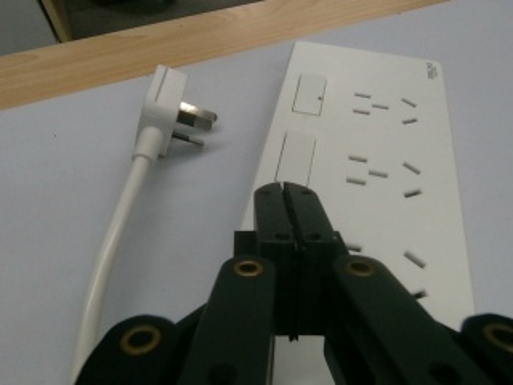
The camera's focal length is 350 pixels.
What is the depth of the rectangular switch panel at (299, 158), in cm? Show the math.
Real span ≈ 1.3 cm
Opposite edges: (281, 155), (311, 161)
Apparent span = √((311 − 281)² + (161 − 155)²) = 31 px
Depth = focal length × real span / apparent span = 350 × 1.3 / 31 = 14.7 cm
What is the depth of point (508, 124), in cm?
20.3
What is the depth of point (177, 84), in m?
0.17
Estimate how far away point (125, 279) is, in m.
0.15
